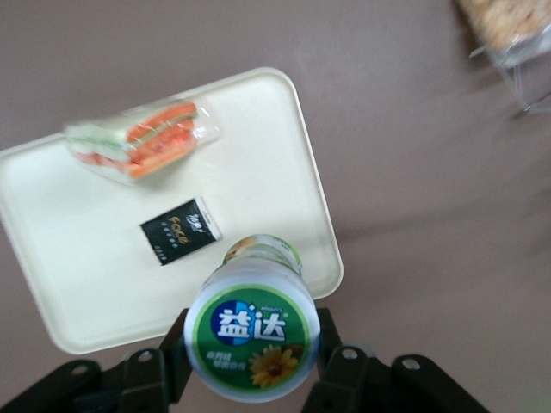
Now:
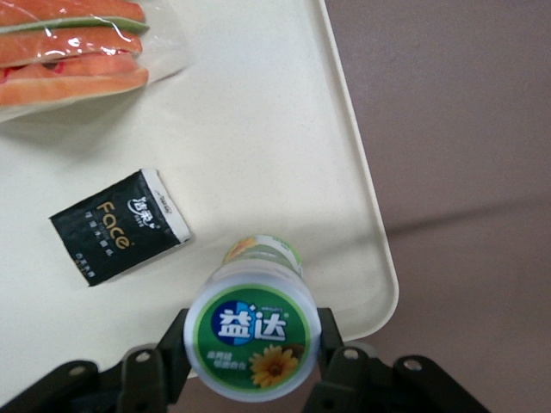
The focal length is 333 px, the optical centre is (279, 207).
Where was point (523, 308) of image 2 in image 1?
[418, 281]
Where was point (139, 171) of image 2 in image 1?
[193, 199]
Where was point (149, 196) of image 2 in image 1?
[199, 214]
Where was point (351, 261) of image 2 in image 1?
[316, 253]
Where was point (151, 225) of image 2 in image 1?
[200, 230]
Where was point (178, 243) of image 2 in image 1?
[214, 240]
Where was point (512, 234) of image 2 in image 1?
[411, 237]
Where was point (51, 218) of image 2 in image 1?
[141, 225]
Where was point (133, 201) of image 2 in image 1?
[189, 216]
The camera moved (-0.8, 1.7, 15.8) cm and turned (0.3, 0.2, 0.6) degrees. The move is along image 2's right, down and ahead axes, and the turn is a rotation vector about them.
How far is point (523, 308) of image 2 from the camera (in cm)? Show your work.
In image 1: (418, 281)
Lens distortion: small
With the camera's turn undone = (418, 281) rotated by (-0.3, -0.2, -0.6) degrees = (418, 281)
Disparity in x = 418 − 523 = -105 px
Pixels from centre = 418 − 279 = 139 px
Depth = (focal length × move right − pixels from centre × move ahead) / disparity = (333 × (-0.8) − 139 × 15.8) / (-105) = (-266.4 − 2196.2) / (-105) = -2462.6 / (-105) = 23.5 cm
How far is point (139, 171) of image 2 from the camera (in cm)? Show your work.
In image 1: (193, 199)
Lens distortion: small
With the camera's turn undone = (193, 199) rotated by (-0.3, -0.2, -0.6) degrees = (192, 202)
Disparity in x = 192 − 139 = 53 px
Pixels from centre = 192 − 279 = -87 px
Depth = (focal length × move right − pixels from centre × move ahead) / disparity = (333 × (-0.8) − (-87) × 15.8) / 53 = (-266.4 − (-1374.6)) / 53 = 1108.2 / 53 = 20.9 cm
